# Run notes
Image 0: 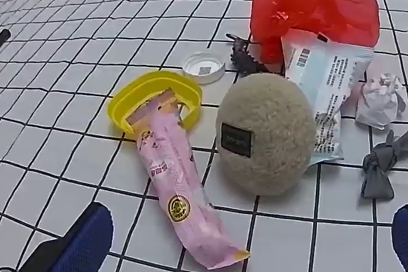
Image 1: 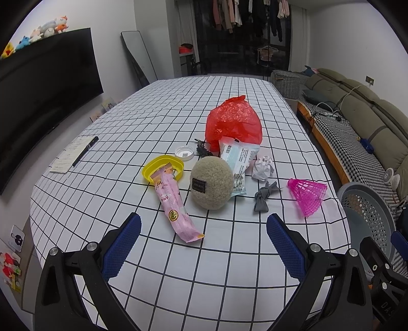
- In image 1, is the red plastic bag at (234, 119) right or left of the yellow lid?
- right
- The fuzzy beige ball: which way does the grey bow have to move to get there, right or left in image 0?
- left
